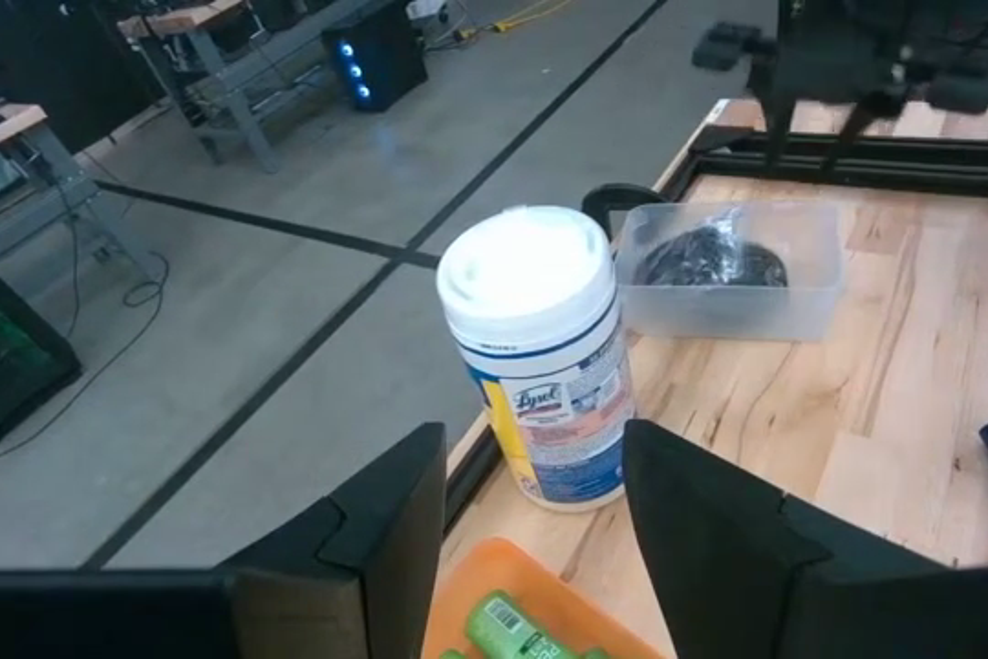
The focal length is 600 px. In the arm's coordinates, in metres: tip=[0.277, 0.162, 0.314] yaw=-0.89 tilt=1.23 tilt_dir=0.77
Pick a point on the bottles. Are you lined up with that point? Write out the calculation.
Bottles: pixel (511, 632)
Going straight down, the gripper lands: below the image
Offset right in the image ~ -0.076 m
Offset up in the image ~ 0.091 m
Image right, in the arm's axes = (cos(yaw), sin(yaw)) = (cos(-0.89), sin(-0.89)) = (0.629, -0.777)
Image up, in the arm's axes = (-sin(yaw), cos(yaw)) = (0.777, 0.629)
Move = offset right * image right + offset up * image up = -0.076 * (0.629, -0.777) + 0.091 * (0.777, 0.629) = (0.023, 0.116) m
New position = tip + move = (0.277, 0.162) + (0.023, 0.116) = (0.300, 0.278) m
Length of the move = sqrt(0.023**2 + 0.116**2) = 0.118 m
Lined up (within 0.02 m)? 0.118 >= 0.02, so no
